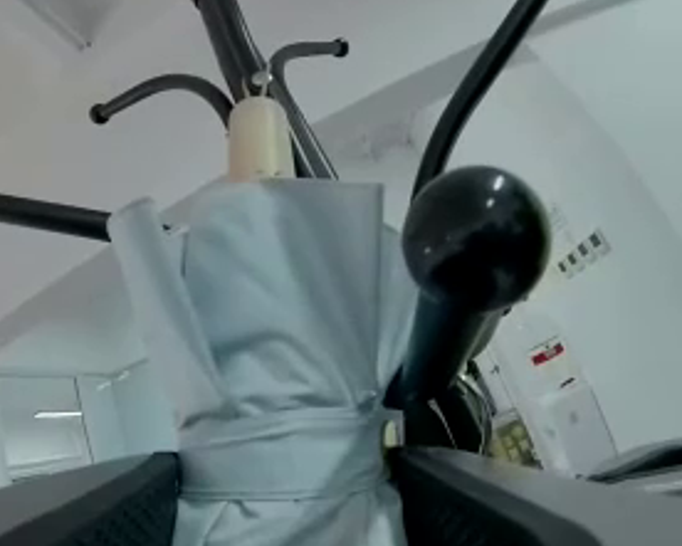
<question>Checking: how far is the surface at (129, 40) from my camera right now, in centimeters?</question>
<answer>It's 158.0 cm away.</answer>
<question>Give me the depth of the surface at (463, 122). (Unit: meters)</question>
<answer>About 0.175 m from the camera.</answer>
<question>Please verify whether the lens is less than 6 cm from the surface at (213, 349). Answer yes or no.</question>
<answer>No.</answer>
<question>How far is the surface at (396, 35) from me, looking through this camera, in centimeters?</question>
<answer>The depth is 122.3 cm.</answer>
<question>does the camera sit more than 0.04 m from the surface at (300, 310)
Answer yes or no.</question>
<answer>Yes.</answer>
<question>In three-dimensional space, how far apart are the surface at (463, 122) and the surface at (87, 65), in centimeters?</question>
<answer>About 230.8 cm.</answer>
